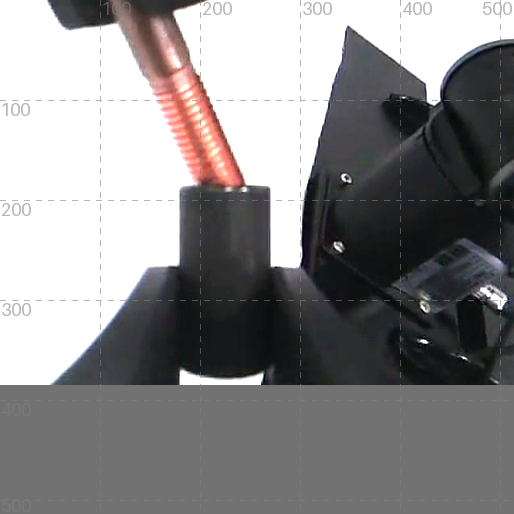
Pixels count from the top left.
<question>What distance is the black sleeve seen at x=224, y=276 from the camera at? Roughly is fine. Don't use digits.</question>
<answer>eleven centimetres</answer>
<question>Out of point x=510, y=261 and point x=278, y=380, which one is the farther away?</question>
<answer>point x=510, y=261</answer>
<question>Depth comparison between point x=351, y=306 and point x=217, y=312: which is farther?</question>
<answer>point x=351, y=306</answer>
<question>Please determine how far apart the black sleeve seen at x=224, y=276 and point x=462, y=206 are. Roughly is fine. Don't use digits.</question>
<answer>twenty-six centimetres</answer>
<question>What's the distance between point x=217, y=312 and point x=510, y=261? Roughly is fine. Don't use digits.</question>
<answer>thirty-one centimetres</answer>
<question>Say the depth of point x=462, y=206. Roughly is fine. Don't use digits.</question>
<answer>thirty-five centimetres</answer>
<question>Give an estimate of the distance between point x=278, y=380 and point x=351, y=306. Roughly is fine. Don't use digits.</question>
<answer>twenty-seven centimetres</answer>
